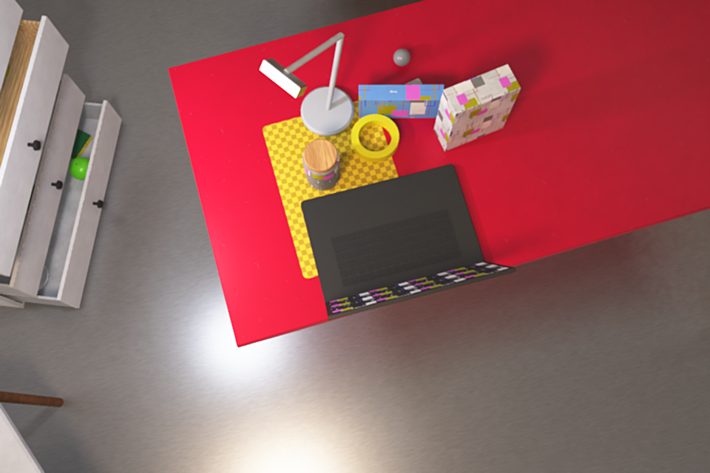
Seen from the camera, the ball at (x=401, y=57) lies at a depth of 1.6 meters.
In this photo, of the box at (x=400, y=100) and the surface at (x=92, y=189), the more distant one is the surface at (x=92, y=189).
Out of the surface at (x=226, y=348) and the laptop at (x=394, y=242), closest to the camera is the laptop at (x=394, y=242).
Seen from the camera, of the surface at (x=490, y=273) and the surface at (x=434, y=104) the further one is the surface at (x=434, y=104).
